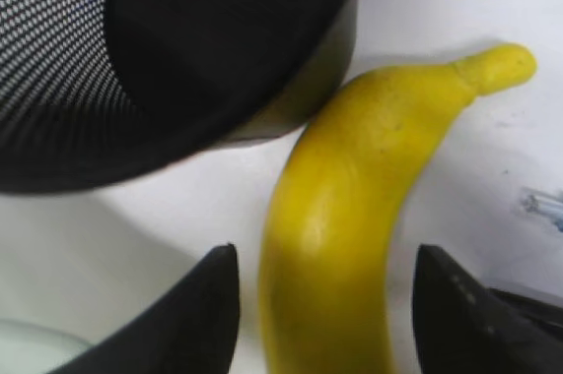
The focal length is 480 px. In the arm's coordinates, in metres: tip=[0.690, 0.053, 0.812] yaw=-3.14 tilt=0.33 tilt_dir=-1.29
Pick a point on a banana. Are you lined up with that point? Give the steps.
Banana: pixel (345, 208)
Spot straight below the gripper: (325, 292)
Error right in the picture ≈ 0.005 m
Error up in the picture ≈ 0.020 m
Picture right, in the arm's axes = (cos(yaw), sin(yaw)) = (cos(-3.14), sin(-3.14)) = (-1.000, -0.002)
Picture up, in the arm's axes = (-sin(yaw), cos(yaw)) = (0.002, -1.000)
Move = error right × picture right + error up × picture up = 0.005 × (-1.000, -0.002) + 0.020 × (0.002, -1.000) = (-0.005, -0.020) m
Target = tip + move = (0.690, 0.053) + (-0.005, -0.020) = (0.685, 0.033) m
Distance to move = √((-0.005)² + (-0.020)²) = 0.021 m
Lined up (within 0.02 m)? 0.021 ≥ 0.02, so no
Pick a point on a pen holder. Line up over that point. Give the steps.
Pen holder: pixel (148, 39)
Spot straight below the gripper: (325, 292)
Error right in the picture ≈ -0.057 m
Error up in the picture ≈ 0.066 m
Picture right, in the arm's axes = (cos(yaw), sin(yaw)) = (cos(-3.14), sin(-3.14)) = (-1.000, -0.002)
Picture up, in the arm's axes = (-sin(yaw), cos(yaw)) = (0.002, -1.000)
Move = error right × picture right + error up × picture up = -0.057 × (-1.000, -0.002) + 0.066 × (0.002, -1.000) = (0.057, -0.066) m
Target = tip + move = (0.690, 0.053) + (0.057, -0.066) = (0.747, -0.013) m
Distance to move = √(0.057² + (-0.066)²) = 0.087 m
Lined up before the move (within 0.02 m)? 0.087 ≥ 0.02, so no
